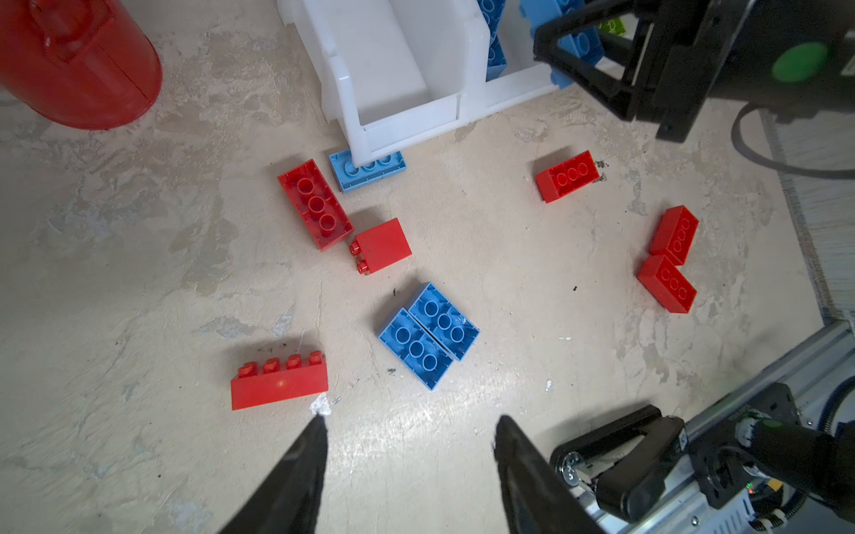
Shifting the blue lego near (352, 176) onto where the blue brick near (408, 340) is means going, along the camera's axes, 5.0 cm right, 13.2 cm down and 1.4 cm back.
The move from the blue brick near (408, 340) to the red lego near (304, 184) in camera left/right, up/down and forward/back is 8.5 cm left, 12.1 cm up and 0.6 cm back.
